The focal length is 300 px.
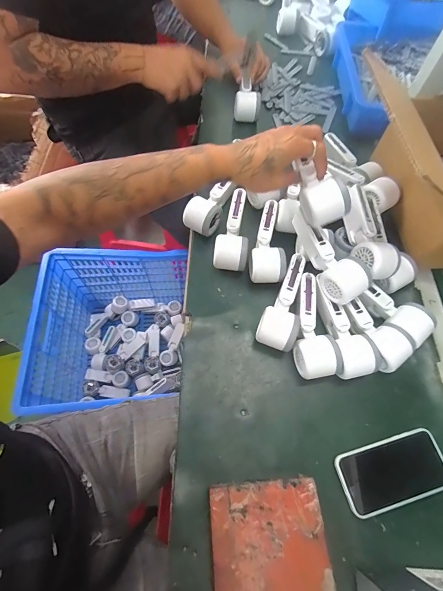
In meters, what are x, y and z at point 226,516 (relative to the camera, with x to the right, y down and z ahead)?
(0.006, 0.258, 0.355)

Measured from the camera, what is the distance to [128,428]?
0.564 m

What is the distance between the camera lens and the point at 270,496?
364 millimetres

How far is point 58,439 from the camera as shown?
0.527 metres

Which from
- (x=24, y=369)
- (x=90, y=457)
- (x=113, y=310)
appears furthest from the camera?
(x=113, y=310)

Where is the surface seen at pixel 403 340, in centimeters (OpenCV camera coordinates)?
(26.9, 6.6, 45.1)

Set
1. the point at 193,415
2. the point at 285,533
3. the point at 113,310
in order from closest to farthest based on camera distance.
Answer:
the point at 285,533 → the point at 193,415 → the point at 113,310

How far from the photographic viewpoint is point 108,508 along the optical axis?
0.490 m

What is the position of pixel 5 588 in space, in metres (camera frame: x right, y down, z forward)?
(-0.203, 0.276, 0.286)

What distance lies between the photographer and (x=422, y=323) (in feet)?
1.517

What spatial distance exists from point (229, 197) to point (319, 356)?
0.339 metres

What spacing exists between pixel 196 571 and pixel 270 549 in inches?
3.86

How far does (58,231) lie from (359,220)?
1.447 feet

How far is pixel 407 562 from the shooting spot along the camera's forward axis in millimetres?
368

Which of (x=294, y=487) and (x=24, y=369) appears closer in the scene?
(x=294, y=487)

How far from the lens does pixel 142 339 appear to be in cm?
116.6

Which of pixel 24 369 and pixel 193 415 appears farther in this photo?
pixel 24 369

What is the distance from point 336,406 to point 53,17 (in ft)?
3.260

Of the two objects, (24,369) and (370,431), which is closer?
(370,431)

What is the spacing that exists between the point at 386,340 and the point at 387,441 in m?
0.141

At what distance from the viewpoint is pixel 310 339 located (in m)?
0.452

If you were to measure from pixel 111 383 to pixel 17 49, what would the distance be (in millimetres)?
956

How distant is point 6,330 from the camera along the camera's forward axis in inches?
49.84
